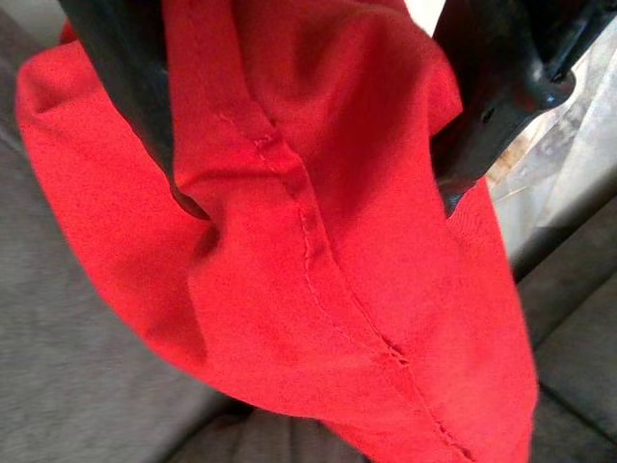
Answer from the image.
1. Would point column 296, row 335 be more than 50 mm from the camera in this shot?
yep
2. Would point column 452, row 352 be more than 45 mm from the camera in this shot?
yep
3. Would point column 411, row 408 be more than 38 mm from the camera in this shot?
yep
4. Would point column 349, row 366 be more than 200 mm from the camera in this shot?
nope
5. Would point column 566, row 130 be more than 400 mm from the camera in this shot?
yep
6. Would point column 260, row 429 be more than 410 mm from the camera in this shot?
nope
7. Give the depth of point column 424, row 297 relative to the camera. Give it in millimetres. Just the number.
71
